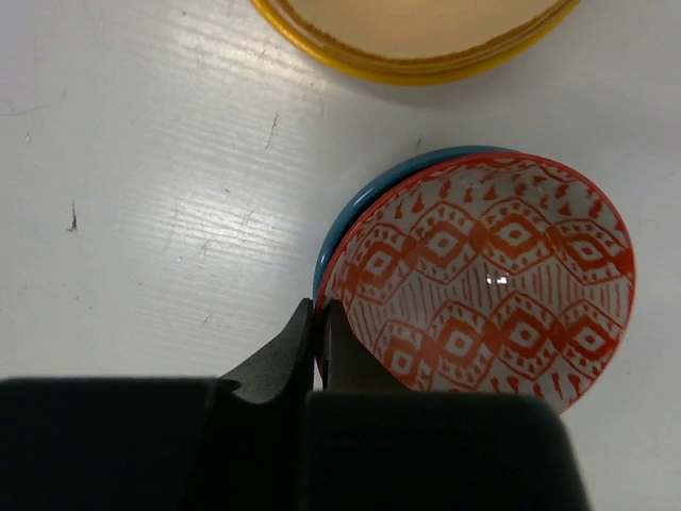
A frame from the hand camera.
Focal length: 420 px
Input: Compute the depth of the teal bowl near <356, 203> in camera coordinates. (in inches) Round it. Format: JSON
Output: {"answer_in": 6}
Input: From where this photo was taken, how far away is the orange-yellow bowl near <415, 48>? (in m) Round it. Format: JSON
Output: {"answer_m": 0.11}
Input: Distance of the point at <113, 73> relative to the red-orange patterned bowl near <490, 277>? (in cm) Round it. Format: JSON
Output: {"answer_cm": 18}
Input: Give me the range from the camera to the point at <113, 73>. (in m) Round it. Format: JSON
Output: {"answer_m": 0.17}
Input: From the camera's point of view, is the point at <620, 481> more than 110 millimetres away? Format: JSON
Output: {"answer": true}
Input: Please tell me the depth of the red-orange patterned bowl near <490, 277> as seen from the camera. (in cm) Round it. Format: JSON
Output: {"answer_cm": 19}
